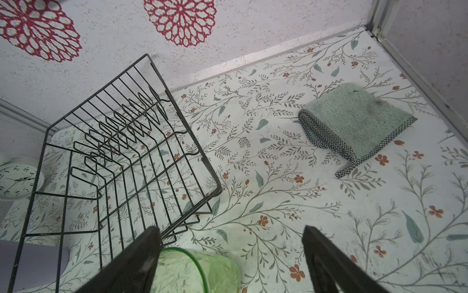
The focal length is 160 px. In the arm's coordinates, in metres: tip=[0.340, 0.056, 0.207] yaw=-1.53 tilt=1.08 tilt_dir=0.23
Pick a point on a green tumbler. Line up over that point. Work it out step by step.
Green tumbler: pixel (190, 271)
Where the gripper would land: (274, 248)
Error right in the picture ≈ -0.057 m
Error up in the picture ≈ -0.019 m
Picture right, in the arm's axes = (cos(yaw), sin(yaw)) = (cos(-1.53), sin(-1.53)) = (0.041, -0.999)
Picture up, in the arm's axes = (-sin(yaw), cos(yaw)) = (0.999, 0.041)
Move = error right × picture right + error up × picture up = -0.057 × (0.041, -0.999) + (-0.019) × (0.999, 0.041) = (-0.021, 0.056) m
Target = tip + move = (0.340, 0.056) + (-0.021, 0.056) = (0.319, 0.112) m
Length of the move = √((-0.021)² + 0.056²) = 0.060 m
Lined up before moving (within 0.02 m)? 0.060 ≥ 0.02, so no
